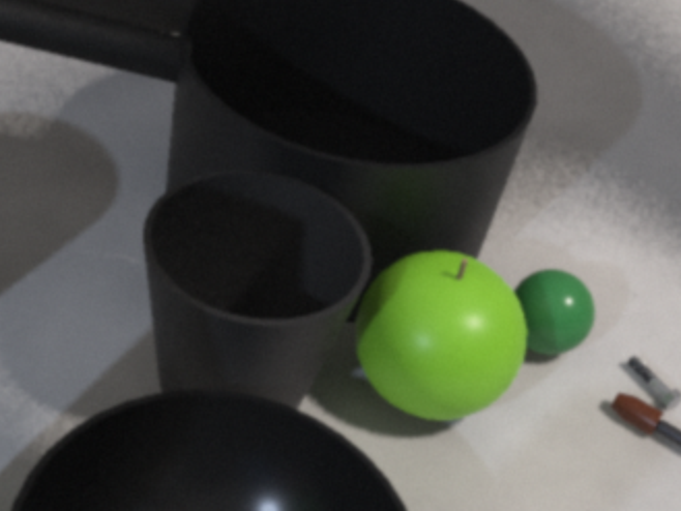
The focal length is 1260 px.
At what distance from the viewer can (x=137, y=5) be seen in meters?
0.723

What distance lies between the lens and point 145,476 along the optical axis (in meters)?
0.478

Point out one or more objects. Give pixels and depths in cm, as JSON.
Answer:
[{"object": "plug", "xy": [653, 423], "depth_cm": 56.7}, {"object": "pot", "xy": [286, 77], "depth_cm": 68.6}, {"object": "cup", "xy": [251, 272], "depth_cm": 55.5}]

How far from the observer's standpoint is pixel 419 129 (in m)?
0.693

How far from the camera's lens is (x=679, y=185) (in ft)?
2.376

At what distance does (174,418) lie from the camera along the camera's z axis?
1.563ft
